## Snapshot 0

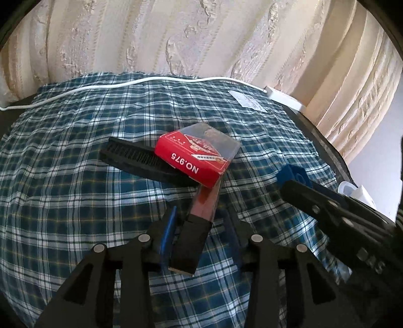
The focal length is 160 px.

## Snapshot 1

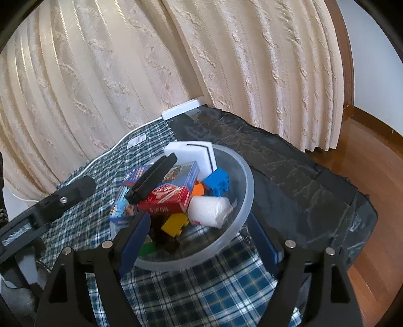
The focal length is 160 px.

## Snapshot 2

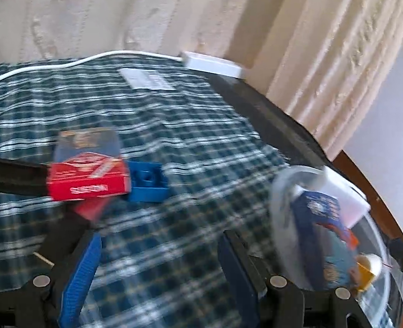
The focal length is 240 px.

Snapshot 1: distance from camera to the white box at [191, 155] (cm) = 22
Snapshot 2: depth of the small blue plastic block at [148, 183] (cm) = 20
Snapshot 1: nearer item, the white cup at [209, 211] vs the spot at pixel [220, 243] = spot at pixel [220, 243]
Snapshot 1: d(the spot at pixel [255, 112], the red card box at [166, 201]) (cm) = 58
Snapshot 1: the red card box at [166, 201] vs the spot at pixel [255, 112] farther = spot at pixel [255, 112]
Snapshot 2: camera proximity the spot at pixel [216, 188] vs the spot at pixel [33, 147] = spot at pixel [33, 147]
